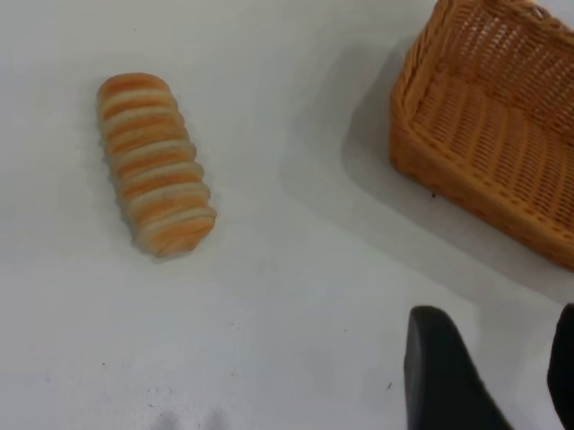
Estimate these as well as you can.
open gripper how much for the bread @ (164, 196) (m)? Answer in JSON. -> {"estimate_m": 0.063}
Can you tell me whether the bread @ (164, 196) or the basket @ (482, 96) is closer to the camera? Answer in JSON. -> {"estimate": "bread"}
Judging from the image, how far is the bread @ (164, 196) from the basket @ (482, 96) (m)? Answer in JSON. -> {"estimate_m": 0.334}
